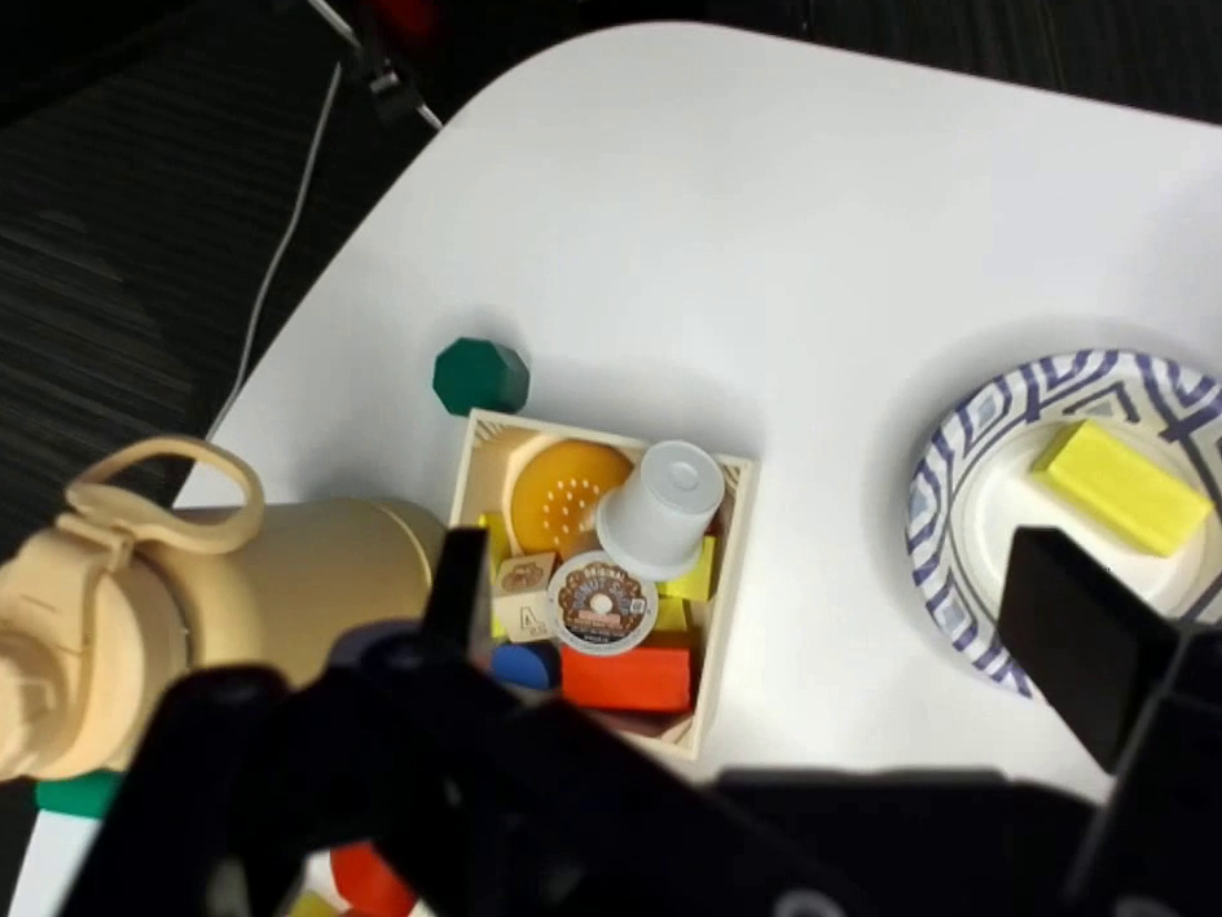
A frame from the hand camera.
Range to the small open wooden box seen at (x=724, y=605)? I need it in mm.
It's roughly 430 mm from the lens.

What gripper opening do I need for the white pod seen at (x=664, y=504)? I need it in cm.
It measures about 4.0 cm.

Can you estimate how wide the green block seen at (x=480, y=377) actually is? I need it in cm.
Roughly 3.4 cm.

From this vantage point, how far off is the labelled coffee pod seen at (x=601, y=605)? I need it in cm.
Maybe 42.4 cm.

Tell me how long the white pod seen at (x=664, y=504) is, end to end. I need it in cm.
close to 6.1 cm

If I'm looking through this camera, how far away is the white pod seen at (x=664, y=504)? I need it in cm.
It's about 39.2 cm away.

